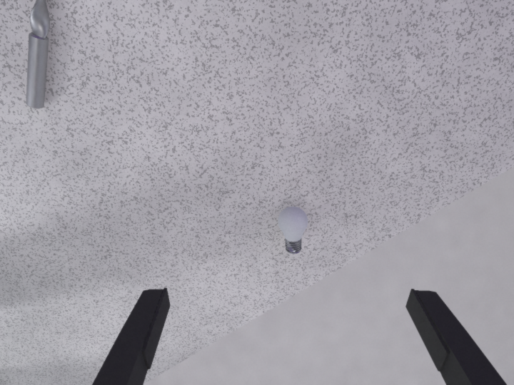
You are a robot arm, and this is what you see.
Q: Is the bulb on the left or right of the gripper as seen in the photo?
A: right
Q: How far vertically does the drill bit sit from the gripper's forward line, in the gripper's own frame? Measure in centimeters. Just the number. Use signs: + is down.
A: -7.2
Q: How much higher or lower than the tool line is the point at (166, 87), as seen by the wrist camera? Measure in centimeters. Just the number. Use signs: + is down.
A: -5.5
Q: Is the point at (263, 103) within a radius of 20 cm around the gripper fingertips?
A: Yes.
